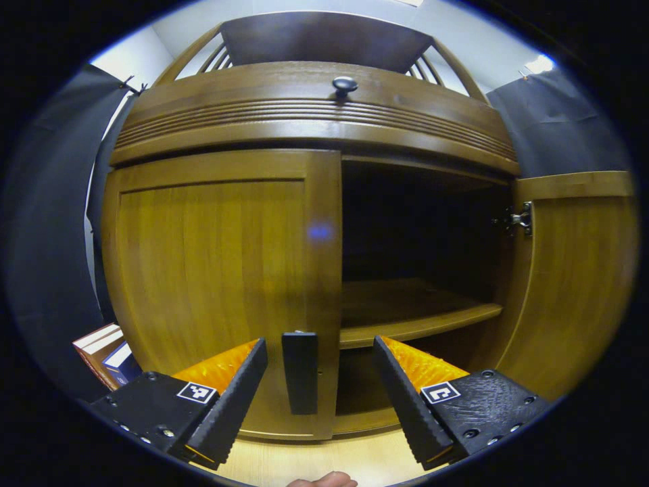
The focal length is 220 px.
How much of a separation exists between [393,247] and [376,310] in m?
0.270

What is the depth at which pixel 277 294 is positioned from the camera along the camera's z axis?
187mm

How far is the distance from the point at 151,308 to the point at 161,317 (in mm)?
16

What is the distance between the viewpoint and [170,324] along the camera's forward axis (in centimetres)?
17.0

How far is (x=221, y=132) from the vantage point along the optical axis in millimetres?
154

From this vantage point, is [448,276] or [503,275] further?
[448,276]

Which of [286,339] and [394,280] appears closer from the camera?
[286,339]

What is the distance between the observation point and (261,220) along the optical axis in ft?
0.583

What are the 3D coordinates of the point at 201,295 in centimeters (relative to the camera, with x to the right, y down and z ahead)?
(-11.6, 5.6, 17.5)

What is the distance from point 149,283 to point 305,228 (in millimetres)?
173

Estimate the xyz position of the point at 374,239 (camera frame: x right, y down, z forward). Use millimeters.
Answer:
(120, -12, 510)

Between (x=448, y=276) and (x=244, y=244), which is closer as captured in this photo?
(x=244, y=244)

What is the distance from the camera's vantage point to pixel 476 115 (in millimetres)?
195

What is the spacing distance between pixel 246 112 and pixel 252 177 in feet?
0.253

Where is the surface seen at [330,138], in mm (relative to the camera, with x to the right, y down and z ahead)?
(5, -105, 170)

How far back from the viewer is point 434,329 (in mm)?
210

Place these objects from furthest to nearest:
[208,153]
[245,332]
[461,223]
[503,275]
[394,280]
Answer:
[394,280], [461,223], [503,275], [245,332], [208,153]

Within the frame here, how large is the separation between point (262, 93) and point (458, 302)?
399 millimetres

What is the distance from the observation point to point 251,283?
18.2 centimetres

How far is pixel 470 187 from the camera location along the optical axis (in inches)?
10.58

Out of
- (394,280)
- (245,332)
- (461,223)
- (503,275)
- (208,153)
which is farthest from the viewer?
(394,280)

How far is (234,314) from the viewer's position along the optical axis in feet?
0.597

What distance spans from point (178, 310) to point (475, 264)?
42.1 cm
